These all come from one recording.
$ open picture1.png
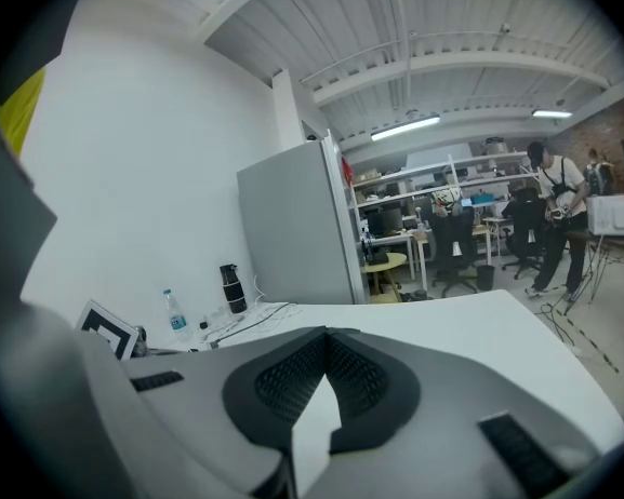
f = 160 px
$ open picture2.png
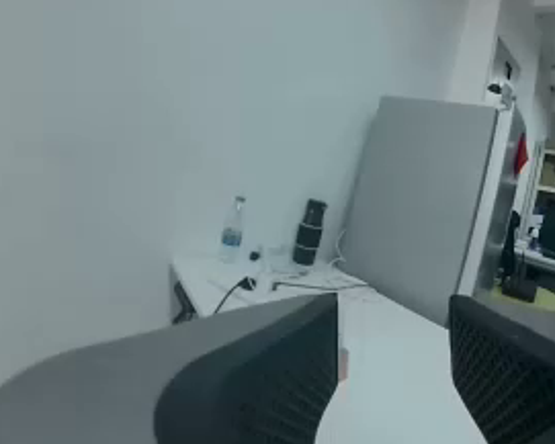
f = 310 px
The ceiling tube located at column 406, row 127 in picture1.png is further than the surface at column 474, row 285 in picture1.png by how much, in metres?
0.50m
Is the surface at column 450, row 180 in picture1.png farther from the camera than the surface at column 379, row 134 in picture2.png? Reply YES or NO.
YES
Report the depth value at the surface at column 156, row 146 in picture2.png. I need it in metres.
0.94m
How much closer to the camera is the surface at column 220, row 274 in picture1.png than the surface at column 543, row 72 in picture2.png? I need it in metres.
1.46m
